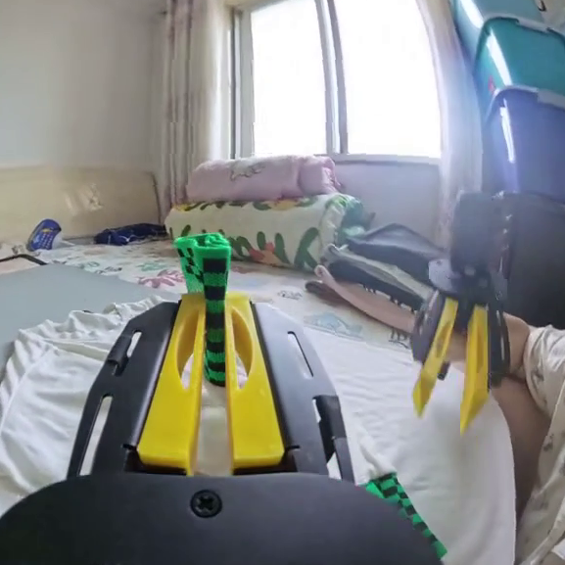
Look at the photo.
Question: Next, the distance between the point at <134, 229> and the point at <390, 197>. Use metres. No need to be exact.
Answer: 3.15 m

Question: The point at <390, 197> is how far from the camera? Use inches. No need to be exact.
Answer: 98 in from the camera.

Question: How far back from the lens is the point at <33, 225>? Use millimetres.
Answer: 2446 mm, roughly.

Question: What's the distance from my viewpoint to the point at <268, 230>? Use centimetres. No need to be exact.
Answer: Depth: 203 cm.

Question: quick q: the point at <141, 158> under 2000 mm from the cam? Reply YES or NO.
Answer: NO

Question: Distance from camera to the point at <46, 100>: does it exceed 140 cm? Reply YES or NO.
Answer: YES

